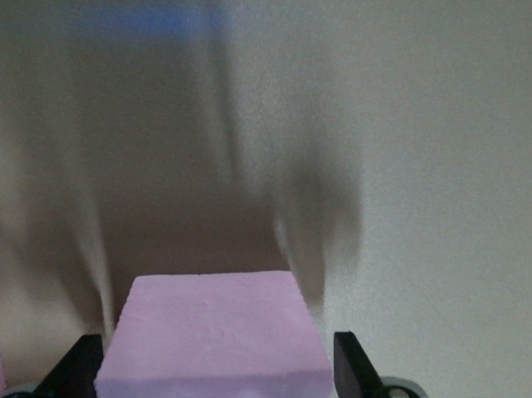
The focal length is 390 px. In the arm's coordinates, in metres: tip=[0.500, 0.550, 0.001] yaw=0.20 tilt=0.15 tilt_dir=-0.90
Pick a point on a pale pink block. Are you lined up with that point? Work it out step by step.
Pale pink block: pixel (214, 355)
Going straight down, the gripper lands at: (219, 332)
Gap right in the picture ≈ -0.001 m
Gap up in the picture ≈ 0.026 m (measured in the arm's xy plane; from this camera angle, the point appears below the landing spot)
Picture right, in the arm's axes = (cos(yaw), sin(yaw)) = (cos(0.20), sin(0.20)) = (0.980, 0.199)
Picture up, in the arm's axes = (-sin(yaw), cos(yaw)) = (-0.199, 0.980)
Move = gap right × picture right + gap up × picture up = -0.001 × (0.980, 0.199) + 0.026 × (-0.199, 0.980) = (-0.006, 0.025) m
Target = tip + move = (0.500, 0.550) + (-0.006, 0.025) = (0.494, 0.575) m
Length of the move = √((-0.006)² + 0.025²) = 0.026 m
Lined up (within 0.02 m)? 0.026 ≥ 0.02, so no
